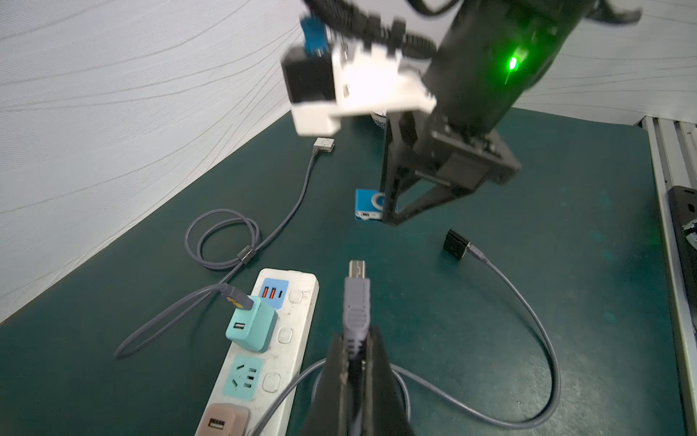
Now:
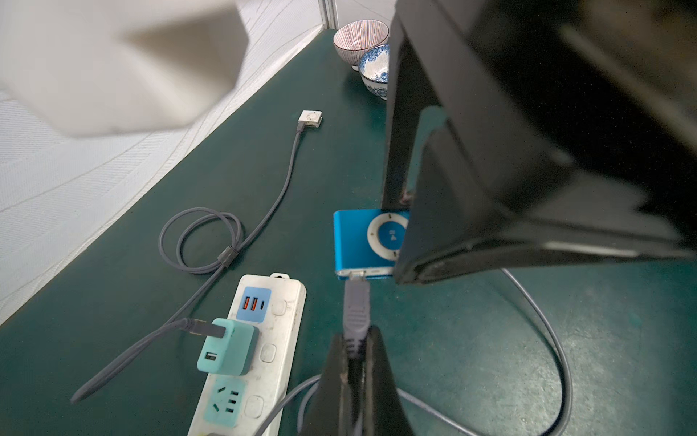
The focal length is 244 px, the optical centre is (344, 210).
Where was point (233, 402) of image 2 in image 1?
[251, 378]
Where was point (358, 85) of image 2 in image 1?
[365, 122]
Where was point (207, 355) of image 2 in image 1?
[235, 325]
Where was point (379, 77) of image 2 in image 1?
[384, 113]
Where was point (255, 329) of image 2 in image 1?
[274, 313]
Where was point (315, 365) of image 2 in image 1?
[323, 352]
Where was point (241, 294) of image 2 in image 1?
[261, 284]
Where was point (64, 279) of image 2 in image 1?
[84, 271]
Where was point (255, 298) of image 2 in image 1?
[273, 288]
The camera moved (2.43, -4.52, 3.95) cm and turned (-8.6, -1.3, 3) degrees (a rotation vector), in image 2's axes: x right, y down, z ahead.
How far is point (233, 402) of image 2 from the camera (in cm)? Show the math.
Same point in image 1: (251, 378)
Lens distortion: small, but non-square pixels can throw off triangulation
Estimated depth ~ 23.2 cm
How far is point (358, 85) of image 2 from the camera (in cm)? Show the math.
Same point in image 1: (365, 122)
Lens distortion: small, but non-square pixels can throw off triangulation
Estimated depth ~ 50.9 cm
